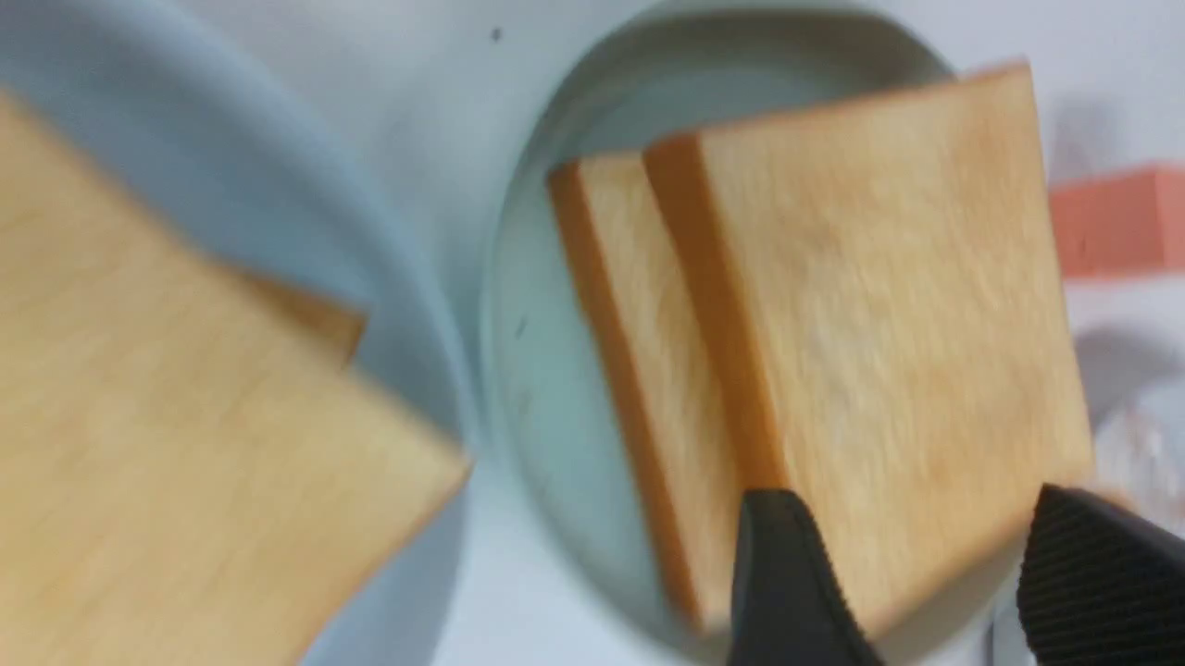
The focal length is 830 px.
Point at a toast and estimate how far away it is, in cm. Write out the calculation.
Pixel: (854, 209)
Edge pixels: (834, 104), (932, 593)
Apparent size = √((932 - 834)² + (593 - 104)²) = 499 px
Physical size ≈ 11.4 cm
Depth = focal length · physical size / apparent size = 830 · 11.4 / 499 = 19.0 cm
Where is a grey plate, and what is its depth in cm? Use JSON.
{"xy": [179, 117], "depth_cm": 15.8}
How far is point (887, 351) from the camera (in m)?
0.192
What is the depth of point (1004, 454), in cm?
21.7
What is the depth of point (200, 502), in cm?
13.2
